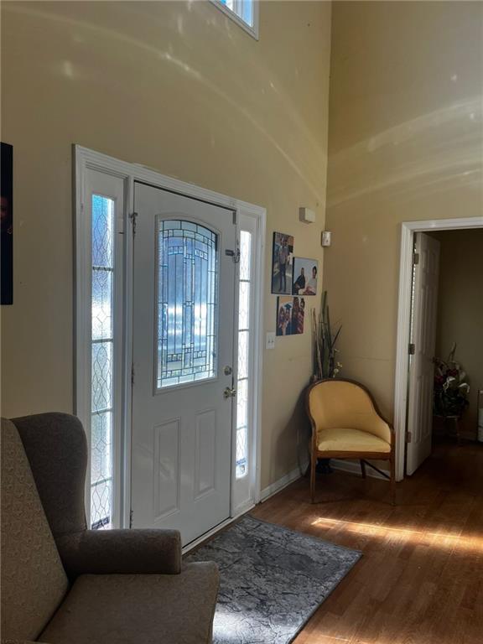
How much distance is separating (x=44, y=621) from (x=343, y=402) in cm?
288

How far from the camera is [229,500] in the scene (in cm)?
318

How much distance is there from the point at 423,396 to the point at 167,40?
352 centimetres

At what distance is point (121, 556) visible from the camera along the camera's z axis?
5.58 feet

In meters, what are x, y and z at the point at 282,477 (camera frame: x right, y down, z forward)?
(0.33, 1.25, 3.76)

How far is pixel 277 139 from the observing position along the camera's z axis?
347 cm

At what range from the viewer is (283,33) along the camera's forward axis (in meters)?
3.44

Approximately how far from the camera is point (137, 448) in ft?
8.02

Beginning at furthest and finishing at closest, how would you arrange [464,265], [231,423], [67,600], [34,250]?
[464,265]
[231,423]
[34,250]
[67,600]

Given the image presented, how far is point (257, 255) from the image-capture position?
10.8 feet

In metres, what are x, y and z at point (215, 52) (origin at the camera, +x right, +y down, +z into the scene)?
(-0.16, -1.61, 2.80)

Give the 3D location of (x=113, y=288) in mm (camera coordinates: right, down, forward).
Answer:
(-615, -163, 2254)

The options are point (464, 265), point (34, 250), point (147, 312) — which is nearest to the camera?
point (34, 250)

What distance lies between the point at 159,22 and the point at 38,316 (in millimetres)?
1645

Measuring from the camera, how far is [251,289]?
3.28m

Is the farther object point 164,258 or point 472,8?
point 472,8

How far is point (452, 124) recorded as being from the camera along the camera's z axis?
3.60 meters

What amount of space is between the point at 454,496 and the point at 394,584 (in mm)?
1396

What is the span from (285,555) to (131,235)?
202 cm

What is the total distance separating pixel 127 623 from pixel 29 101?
6.28 feet

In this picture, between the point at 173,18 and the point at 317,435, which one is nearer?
the point at 173,18

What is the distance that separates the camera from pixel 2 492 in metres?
1.50

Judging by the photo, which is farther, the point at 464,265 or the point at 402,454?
the point at 464,265
